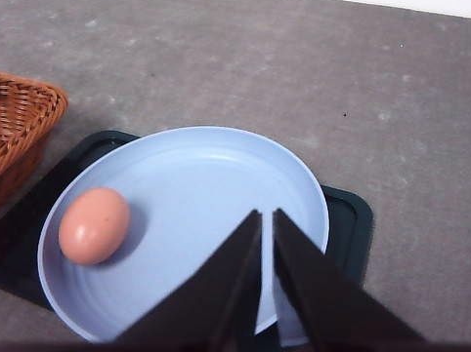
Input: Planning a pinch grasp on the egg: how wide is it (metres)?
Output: 0.043 m
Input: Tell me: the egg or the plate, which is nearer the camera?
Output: the egg
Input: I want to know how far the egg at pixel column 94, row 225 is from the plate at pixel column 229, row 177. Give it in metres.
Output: 0.118 m
